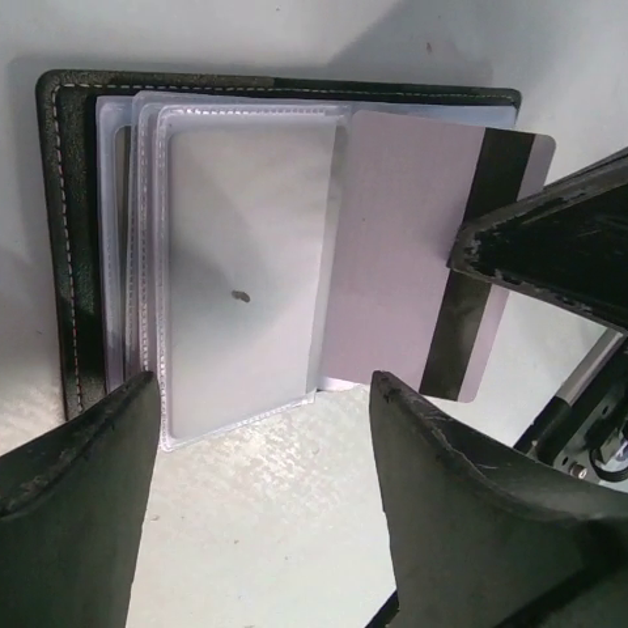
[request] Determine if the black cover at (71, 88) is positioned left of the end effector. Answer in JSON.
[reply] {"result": true}
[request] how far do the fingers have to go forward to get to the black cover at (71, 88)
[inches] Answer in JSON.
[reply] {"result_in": 1.4}
